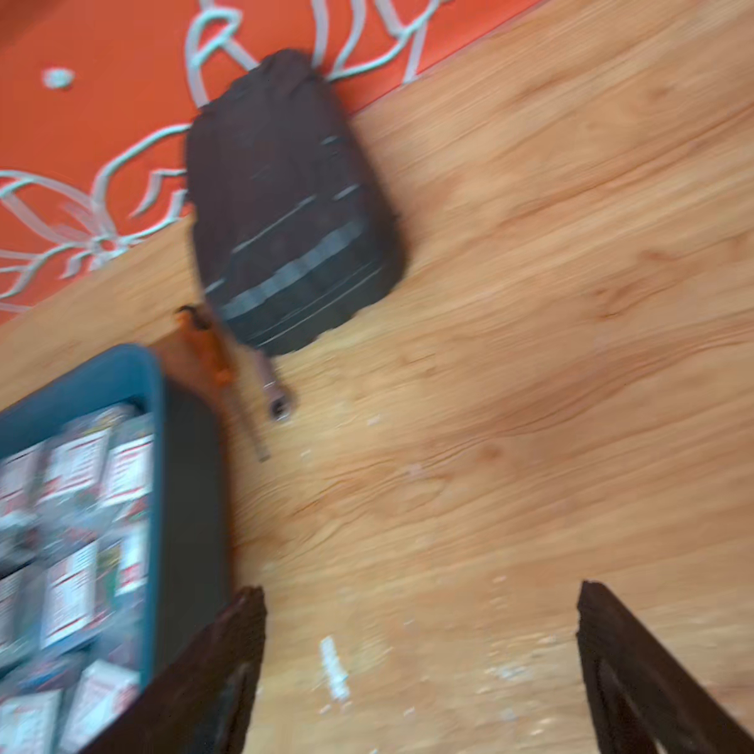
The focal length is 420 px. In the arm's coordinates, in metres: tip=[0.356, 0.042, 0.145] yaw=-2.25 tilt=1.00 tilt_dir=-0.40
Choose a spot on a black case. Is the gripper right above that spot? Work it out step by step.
Black case: at (289, 208)
Going straight down, the gripper lands at: (532, 606)
Error right in the image ≈ -0.119 m
Error up in the image ≈ 0.213 m
Image right, in the arm's axes = (cos(yaw), sin(yaw)) = (cos(-2.25), sin(-2.25)) = (-0.628, -0.778)
Image up, in the arm's axes = (-sin(yaw), cos(yaw)) = (0.778, -0.628)
Move = error right · image right + error up · image up = -0.119 · (-0.628, -0.778) + 0.213 · (0.778, -0.628) = (0.240, -0.041) m
New position = tip + move = (0.356, 0.042) + (0.240, -0.041) = (0.596, 0.001) m
Distance to move = √(0.240² + (-0.041)²) = 0.243 m
Lined up (within 0.02 m)? 0.243 ≥ 0.02, so no
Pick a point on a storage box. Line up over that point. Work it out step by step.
Storage box: at (28, 403)
Going straight down, the gripper lands at: (532, 606)
Error right in the image ≈ -0.328 m
Error up in the image ≈ 0.116 m
Image right, in the arm's axes = (cos(yaw), sin(yaw)) = (cos(-2.25), sin(-2.25)) = (-0.628, -0.778)
Image up, in the arm's axes = (-sin(yaw), cos(yaw)) = (0.778, -0.628)
Move = error right · image right + error up · image up = -0.328 · (-0.628, -0.778) + 0.116 · (0.778, -0.628) = (0.296, 0.182) m
New position = tip + move = (0.356, 0.042) + (0.296, 0.182) = (0.652, 0.224) m
Distance to move = √(0.296² + 0.182²) = 0.347 m
Lined up already (within 0.02 m)? 0.347 ≥ 0.02, so no
